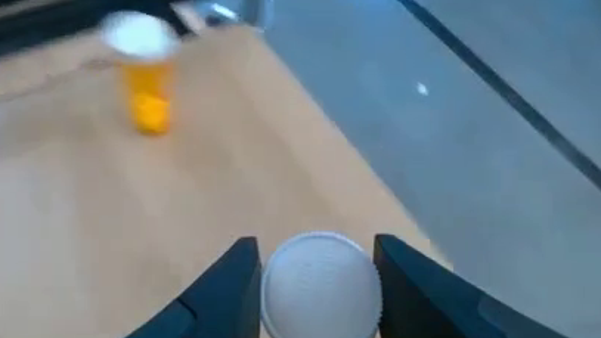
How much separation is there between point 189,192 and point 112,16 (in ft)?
1.126

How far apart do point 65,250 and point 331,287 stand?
162mm

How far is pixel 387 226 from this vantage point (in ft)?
0.800

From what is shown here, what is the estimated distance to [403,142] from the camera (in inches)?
62.40

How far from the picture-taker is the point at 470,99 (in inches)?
68.75

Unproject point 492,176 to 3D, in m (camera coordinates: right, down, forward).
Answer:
(0.614, 0.024, 1.568)

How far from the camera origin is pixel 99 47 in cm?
47.1

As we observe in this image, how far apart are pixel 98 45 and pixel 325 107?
3.874 ft

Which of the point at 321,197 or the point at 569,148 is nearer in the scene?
the point at 321,197

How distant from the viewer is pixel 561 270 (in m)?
1.416

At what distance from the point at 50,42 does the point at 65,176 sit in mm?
298

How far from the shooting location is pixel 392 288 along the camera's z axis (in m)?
0.088

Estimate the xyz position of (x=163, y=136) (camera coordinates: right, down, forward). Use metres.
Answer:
(-0.074, -0.017, 0.253)

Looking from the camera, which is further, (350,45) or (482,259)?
(350,45)

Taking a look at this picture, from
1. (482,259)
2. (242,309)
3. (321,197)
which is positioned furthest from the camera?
(482,259)

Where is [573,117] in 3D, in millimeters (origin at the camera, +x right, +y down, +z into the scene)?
(990, -187, 1786)

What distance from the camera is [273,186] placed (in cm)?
24.6

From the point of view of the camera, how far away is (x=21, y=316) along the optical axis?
0.192 m

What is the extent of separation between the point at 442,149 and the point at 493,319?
1.587 metres

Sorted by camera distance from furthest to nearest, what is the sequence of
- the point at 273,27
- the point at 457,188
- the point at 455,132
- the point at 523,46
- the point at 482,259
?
the point at 523,46 → the point at 273,27 → the point at 455,132 → the point at 457,188 → the point at 482,259

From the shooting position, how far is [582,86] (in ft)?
6.199

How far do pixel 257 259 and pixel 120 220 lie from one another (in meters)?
0.153
